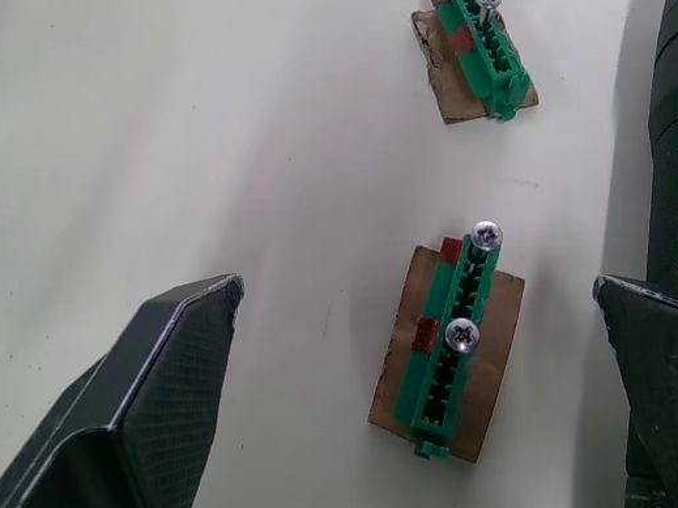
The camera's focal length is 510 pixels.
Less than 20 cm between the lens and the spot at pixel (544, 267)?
yes
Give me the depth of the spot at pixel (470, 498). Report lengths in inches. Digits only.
4.1
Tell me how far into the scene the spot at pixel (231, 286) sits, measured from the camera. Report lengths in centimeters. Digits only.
10.0
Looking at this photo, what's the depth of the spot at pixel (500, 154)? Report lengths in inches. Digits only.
5.4
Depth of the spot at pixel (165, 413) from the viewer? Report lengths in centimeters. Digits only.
6.8
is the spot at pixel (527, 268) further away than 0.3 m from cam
no
